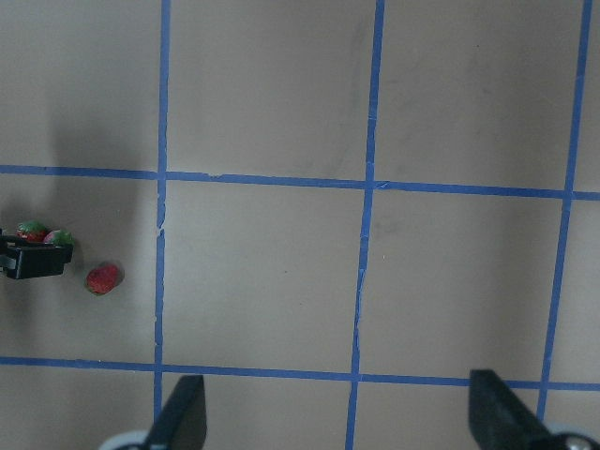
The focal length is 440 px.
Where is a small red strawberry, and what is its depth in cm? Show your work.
Position in the image: (103, 278)
Endpoints: (97, 267), (109, 290)
Span in the image = √((109 − 97)² + (290 − 267)²) = 26 px
True span ≈ 3.1 cm
Depth = focal length × true span ÷ span in the image = 440 × 3.1 ÷ 26 = 52.5 cm
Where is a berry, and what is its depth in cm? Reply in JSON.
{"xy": [59, 236], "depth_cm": 49.7}
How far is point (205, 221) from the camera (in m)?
0.519
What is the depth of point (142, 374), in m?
0.541
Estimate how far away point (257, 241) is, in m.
0.522
